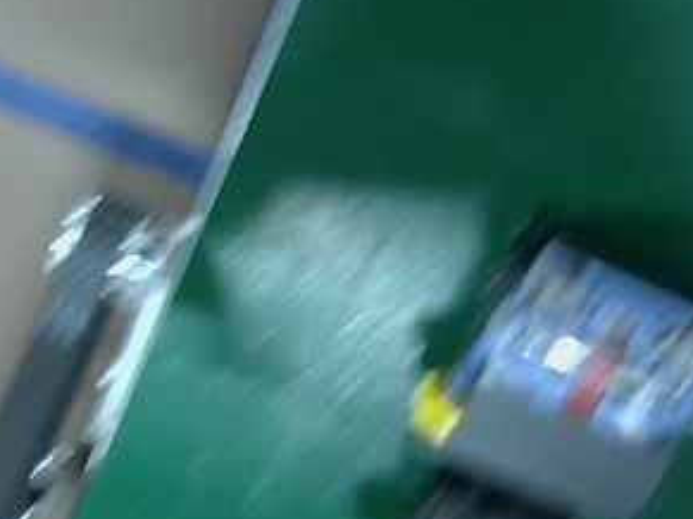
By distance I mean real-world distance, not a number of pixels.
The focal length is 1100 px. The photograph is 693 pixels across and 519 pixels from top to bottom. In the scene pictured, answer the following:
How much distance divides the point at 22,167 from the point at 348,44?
0.390 ft

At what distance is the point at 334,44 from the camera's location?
18.3 cm

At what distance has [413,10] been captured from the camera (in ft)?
0.590

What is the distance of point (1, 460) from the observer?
0.232 m

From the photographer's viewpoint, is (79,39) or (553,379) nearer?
(553,379)

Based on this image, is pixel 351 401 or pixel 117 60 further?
pixel 117 60

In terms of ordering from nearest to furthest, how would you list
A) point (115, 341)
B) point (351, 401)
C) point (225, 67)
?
point (351, 401), point (115, 341), point (225, 67)

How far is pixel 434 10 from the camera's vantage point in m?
0.180

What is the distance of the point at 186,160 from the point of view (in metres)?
0.265

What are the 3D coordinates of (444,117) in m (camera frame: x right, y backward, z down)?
(0.016, -0.185, -0.024)

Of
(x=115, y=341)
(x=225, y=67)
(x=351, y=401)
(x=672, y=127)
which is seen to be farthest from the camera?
(x=225, y=67)

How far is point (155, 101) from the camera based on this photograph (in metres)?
0.262

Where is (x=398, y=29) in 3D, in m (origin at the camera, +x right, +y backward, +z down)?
(0.009, -0.181, -0.038)

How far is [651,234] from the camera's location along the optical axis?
0.613ft

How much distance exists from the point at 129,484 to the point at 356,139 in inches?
3.12

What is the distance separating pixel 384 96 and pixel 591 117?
0.114 feet

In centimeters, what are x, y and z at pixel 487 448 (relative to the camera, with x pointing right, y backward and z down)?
(2.4, -18.9, 3.2)

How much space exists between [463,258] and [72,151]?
118 mm

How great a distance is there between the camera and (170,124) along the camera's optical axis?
10.38 inches

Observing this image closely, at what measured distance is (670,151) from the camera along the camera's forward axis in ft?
0.599

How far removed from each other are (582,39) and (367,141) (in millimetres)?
39

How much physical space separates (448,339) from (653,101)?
0.178ft
